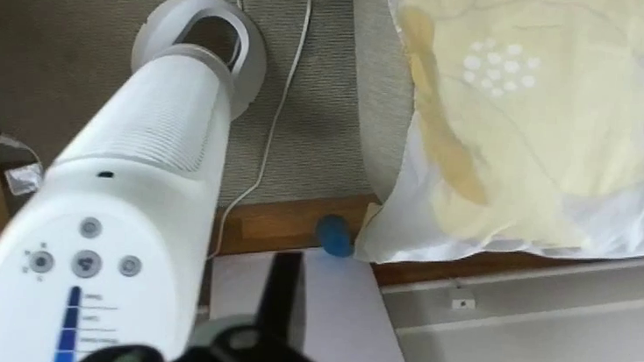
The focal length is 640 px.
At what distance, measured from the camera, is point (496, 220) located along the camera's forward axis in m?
0.742

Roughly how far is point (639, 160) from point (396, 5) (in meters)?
0.341

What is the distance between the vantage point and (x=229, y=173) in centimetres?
139.2

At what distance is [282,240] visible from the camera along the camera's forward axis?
1.469 meters

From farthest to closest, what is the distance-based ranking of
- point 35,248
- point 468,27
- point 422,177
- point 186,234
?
point 422,177 → point 468,27 → point 186,234 → point 35,248

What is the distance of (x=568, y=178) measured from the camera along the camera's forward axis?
694mm

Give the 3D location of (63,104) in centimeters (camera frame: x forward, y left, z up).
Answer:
(130.9, 51.0, 15.0)

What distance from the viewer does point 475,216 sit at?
0.754 meters

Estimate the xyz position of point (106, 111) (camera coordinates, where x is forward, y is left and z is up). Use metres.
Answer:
(0.601, 0.196, 0.063)

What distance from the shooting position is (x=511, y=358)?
4.115 ft

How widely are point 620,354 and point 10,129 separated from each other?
4.224ft

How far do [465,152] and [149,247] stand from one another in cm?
45.8

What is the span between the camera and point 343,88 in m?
1.358

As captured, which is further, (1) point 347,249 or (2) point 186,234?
(1) point 347,249

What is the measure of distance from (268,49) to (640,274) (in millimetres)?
1033

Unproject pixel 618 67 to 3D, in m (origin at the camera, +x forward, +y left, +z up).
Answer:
(0.664, -0.310, 0.119)

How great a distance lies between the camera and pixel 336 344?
1.136m

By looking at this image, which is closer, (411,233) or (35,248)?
(35,248)

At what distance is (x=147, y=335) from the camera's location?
0.379 m

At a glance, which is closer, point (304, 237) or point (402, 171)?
point (402, 171)

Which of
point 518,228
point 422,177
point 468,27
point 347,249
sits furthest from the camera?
point 347,249

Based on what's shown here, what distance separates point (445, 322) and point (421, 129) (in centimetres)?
65.0

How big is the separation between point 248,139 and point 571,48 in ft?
2.716
